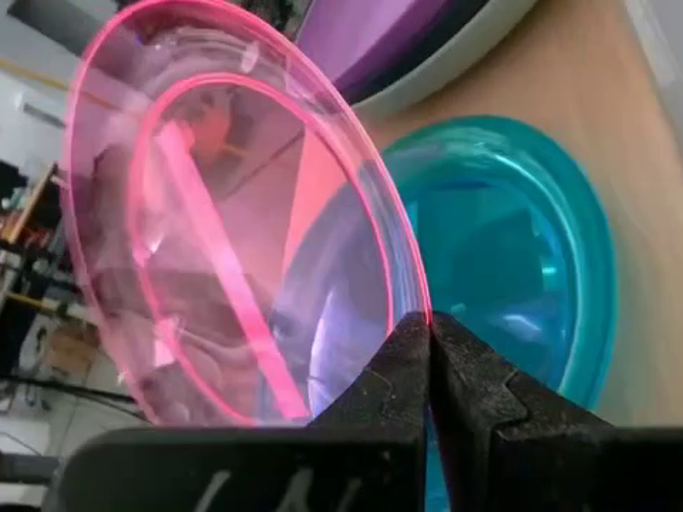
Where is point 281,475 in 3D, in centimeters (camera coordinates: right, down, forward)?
(-0.5, 1.7, 3.5)

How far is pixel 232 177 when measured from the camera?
0.493 ft

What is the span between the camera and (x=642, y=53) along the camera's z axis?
13.8 cm

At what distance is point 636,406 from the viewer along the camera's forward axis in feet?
0.329

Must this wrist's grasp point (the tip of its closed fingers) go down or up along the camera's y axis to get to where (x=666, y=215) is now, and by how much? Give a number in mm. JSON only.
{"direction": "up", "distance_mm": 31}

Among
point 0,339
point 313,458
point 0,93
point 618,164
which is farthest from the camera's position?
point 0,93

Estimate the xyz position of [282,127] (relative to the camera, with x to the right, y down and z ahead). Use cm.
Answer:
(-1.7, -3.7, 13.6)

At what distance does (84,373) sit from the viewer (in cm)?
412.3

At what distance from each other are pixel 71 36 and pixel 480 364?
6.089m

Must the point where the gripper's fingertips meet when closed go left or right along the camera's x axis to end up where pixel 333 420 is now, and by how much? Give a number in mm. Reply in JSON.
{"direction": "left", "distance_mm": 22}

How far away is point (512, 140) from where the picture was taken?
0.487ft

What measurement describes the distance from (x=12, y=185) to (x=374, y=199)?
5312 millimetres

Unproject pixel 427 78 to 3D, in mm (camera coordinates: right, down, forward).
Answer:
(36, -74, 189)

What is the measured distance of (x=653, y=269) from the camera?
109 millimetres

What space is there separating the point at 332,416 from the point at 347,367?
0.223 feet

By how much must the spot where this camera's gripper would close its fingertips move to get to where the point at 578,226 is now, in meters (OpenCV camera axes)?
(0.041, -0.028, 0.007)

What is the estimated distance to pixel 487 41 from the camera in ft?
0.594

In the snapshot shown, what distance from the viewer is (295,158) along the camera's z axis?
0.447ft

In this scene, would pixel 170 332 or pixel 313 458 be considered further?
pixel 170 332

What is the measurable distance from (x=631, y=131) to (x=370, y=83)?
108 millimetres

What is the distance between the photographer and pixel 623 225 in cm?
11.9

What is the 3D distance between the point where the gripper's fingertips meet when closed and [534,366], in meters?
0.036

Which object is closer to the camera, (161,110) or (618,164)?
(618,164)

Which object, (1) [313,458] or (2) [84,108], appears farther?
(2) [84,108]

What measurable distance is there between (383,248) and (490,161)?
0.217 feet

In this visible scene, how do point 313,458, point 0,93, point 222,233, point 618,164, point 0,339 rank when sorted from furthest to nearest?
point 0,93, point 0,339, point 222,233, point 618,164, point 313,458

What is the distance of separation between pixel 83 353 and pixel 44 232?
107.0cm
